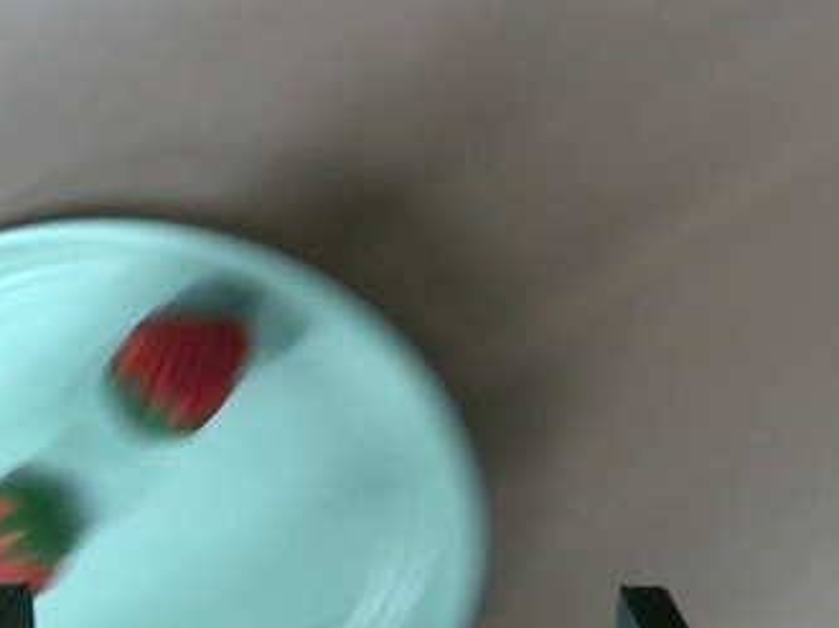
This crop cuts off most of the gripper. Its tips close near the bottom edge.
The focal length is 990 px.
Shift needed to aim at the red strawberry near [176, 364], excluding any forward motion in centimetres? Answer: left by 4.4, then up by 2.2
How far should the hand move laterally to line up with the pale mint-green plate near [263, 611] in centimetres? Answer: left by 2.9
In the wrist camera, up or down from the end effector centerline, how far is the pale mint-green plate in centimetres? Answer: down by 6.3
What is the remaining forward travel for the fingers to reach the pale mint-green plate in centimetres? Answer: 12.8
